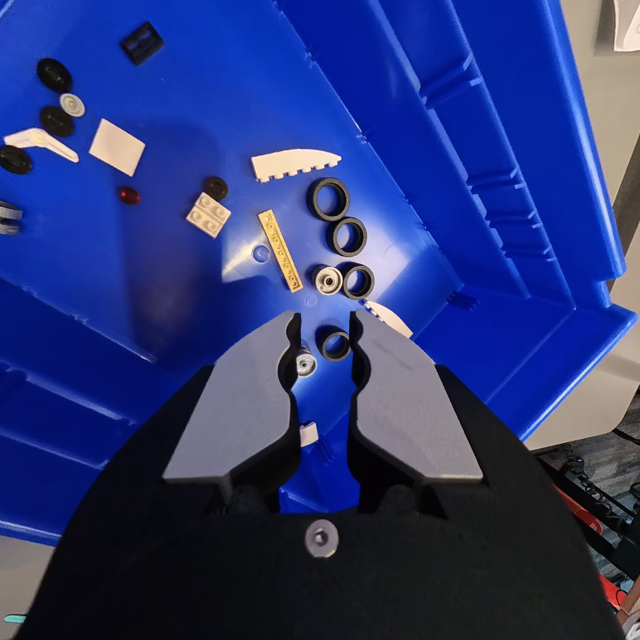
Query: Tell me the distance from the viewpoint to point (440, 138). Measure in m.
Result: Close to 0.141 meters.
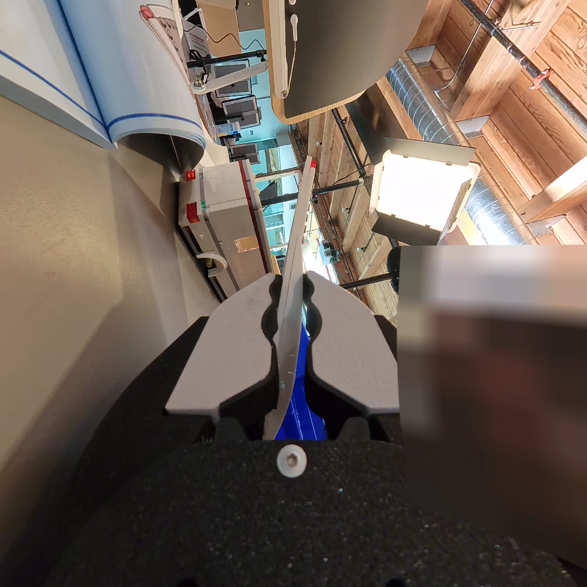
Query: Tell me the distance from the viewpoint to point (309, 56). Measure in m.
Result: Close to 0.414 meters.
